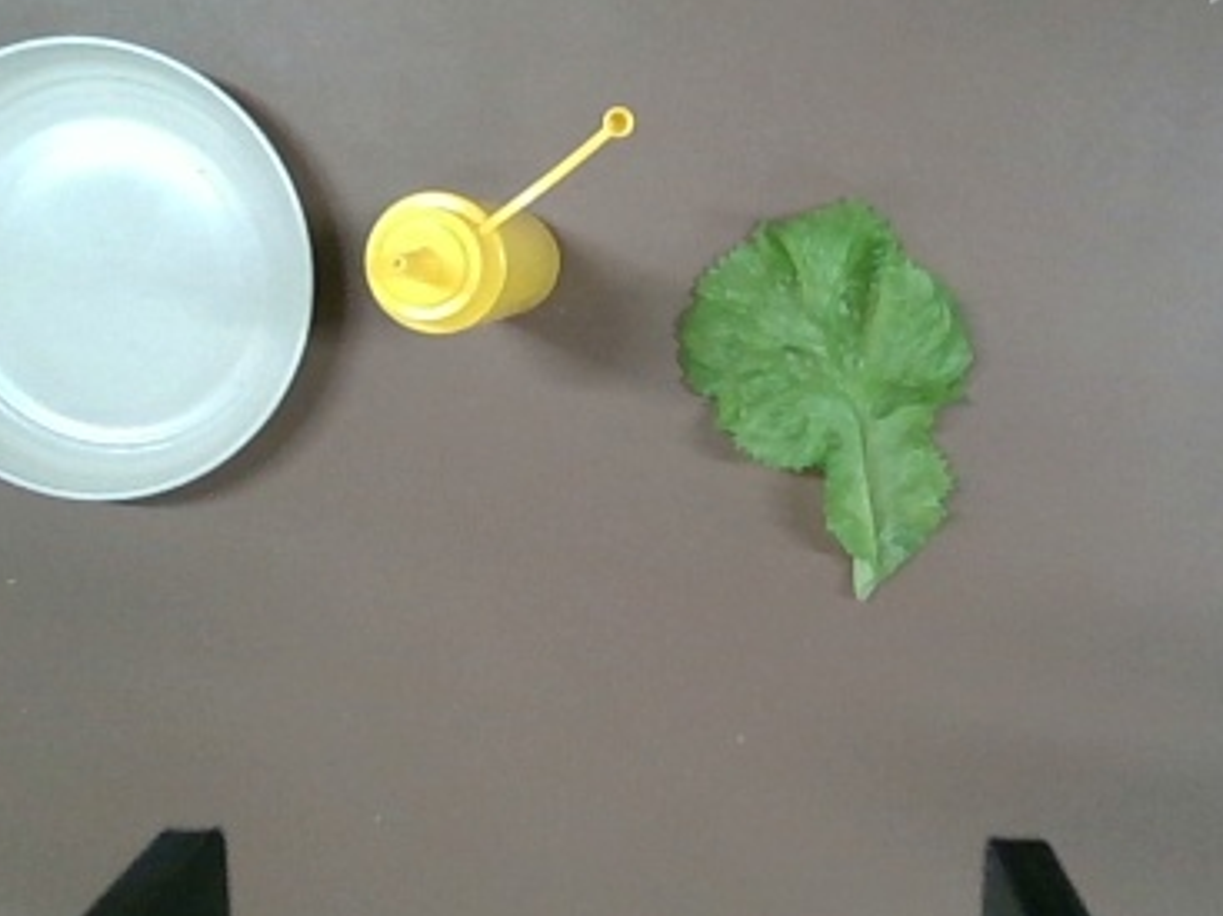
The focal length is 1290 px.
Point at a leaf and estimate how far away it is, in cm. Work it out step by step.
Pixel: (821, 344)
Edges: (742, 244), (947, 498)
Apparent size = √((947 − 742)² + (498 − 244)²) = 326 px
Actual size ≈ 14.2 cm
Depth = focal length × actual size / apparent size = 1290 × 14.2 / 326 = 56.2 cm
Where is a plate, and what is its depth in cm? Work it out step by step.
Pixel: (81, 251)
Edges: (86, 38), (86, 497)
Apparent size = 497 − 38 = 459 px
Actual size ≈ 19.8 cm
Depth = focal length × actual size / apparent size = 1290 × 19.8 / 459 = 55.6 cm
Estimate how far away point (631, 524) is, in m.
0.58
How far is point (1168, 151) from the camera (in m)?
0.56
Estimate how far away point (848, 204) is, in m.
0.55
